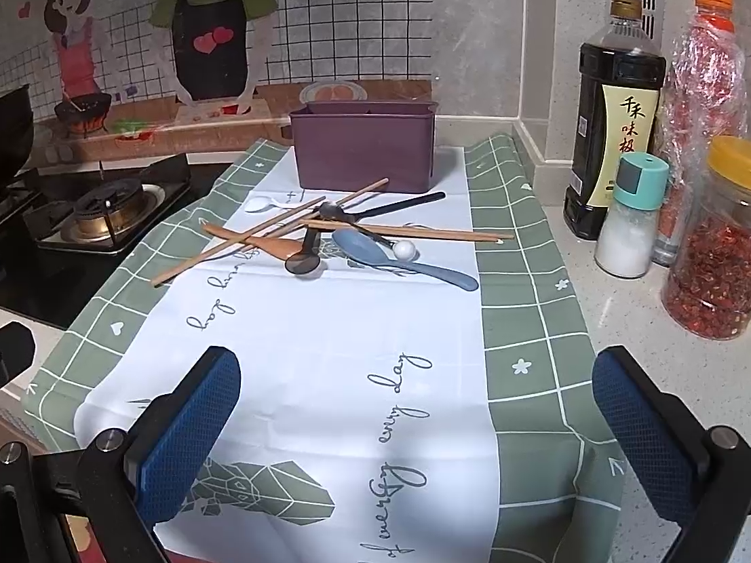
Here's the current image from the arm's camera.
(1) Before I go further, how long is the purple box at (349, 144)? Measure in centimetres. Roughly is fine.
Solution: 18 centimetres or so.
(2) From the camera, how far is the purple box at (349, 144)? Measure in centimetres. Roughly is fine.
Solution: Roughly 52 centimetres from the viewpoint.
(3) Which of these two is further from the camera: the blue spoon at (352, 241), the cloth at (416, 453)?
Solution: The blue spoon, it's more distant.
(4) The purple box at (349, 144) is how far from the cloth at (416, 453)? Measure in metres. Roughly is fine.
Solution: Roughly 0.40 metres.
